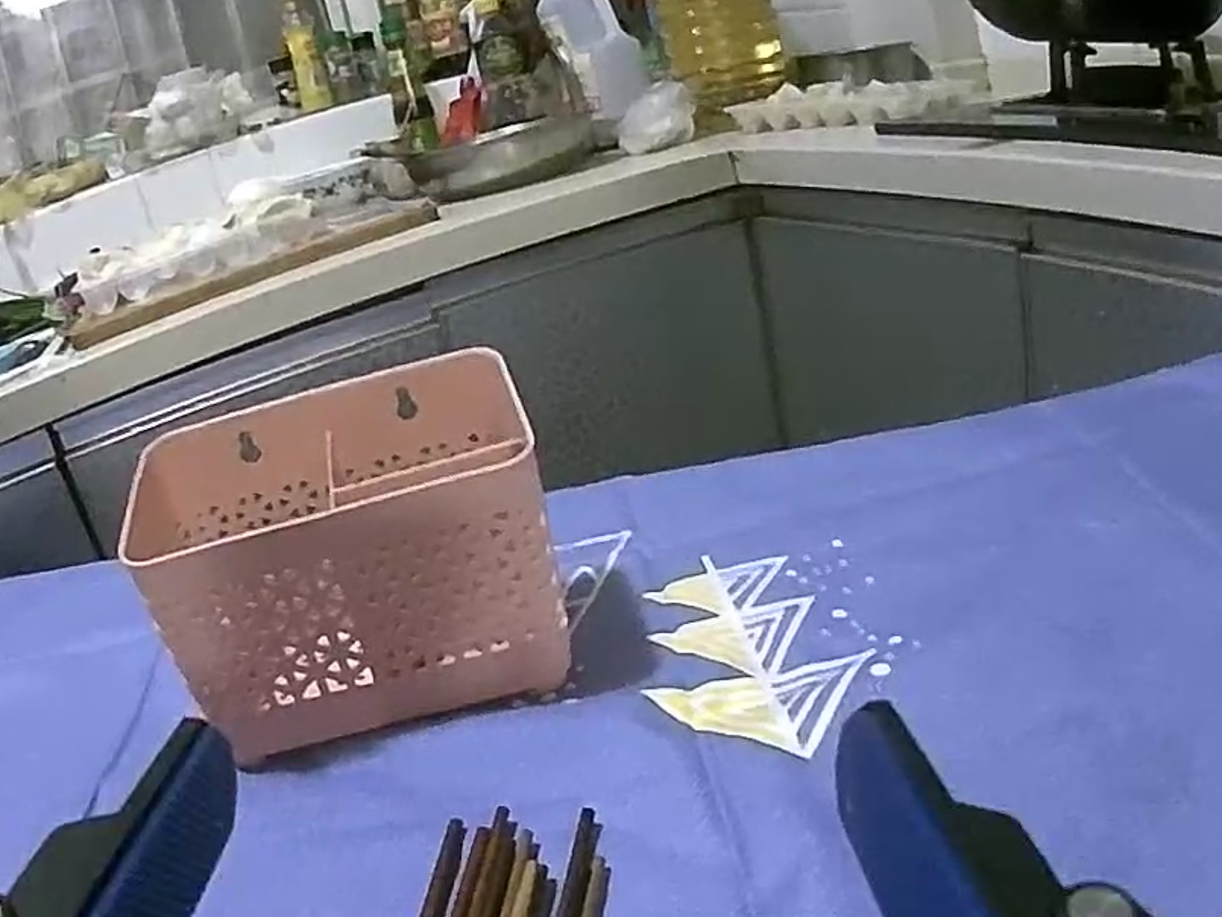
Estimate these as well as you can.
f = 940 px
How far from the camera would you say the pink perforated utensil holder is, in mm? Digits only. 345
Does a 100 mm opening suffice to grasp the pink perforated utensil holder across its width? No
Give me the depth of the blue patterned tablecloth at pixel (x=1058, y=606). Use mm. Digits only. 343
